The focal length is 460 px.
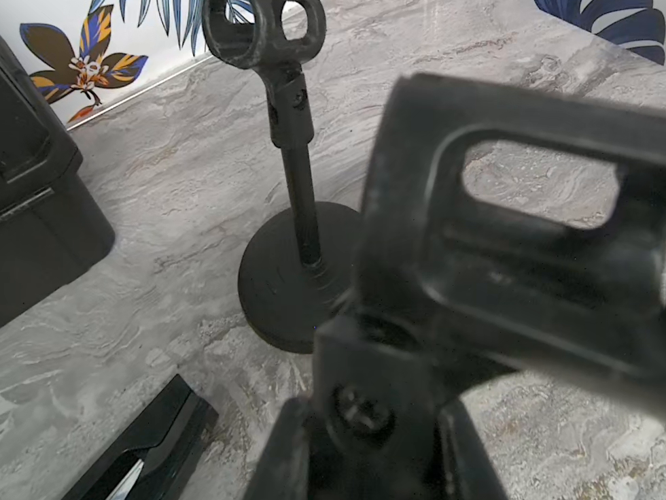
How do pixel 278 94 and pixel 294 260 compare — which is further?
pixel 294 260

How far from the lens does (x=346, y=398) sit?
0.255ft

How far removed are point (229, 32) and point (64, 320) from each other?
26.5 cm

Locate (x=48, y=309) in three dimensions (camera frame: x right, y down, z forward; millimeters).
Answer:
(-210, 37, 380)

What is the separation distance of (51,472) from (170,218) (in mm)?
179

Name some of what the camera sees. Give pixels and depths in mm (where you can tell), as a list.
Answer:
- assembled microphone stand [295, 135]: 247 mm
- black microphone clip [577, 241]

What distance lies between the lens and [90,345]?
1.183ft

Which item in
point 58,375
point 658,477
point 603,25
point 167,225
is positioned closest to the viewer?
point 658,477

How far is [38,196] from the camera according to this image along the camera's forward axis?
11.86 inches

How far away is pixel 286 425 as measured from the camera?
81mm

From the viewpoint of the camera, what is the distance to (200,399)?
0.305m

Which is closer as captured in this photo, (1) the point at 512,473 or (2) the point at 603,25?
(1) the point at 512,473

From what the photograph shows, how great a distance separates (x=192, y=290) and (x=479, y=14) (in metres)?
0.445

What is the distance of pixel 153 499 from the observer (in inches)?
11.08

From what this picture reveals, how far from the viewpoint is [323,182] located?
1.366 ft

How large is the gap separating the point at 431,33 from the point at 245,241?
32.4 centimetres

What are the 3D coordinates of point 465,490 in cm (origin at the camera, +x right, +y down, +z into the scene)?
(1.9, 3.0, 6.7)

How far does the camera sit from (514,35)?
19.46 inches
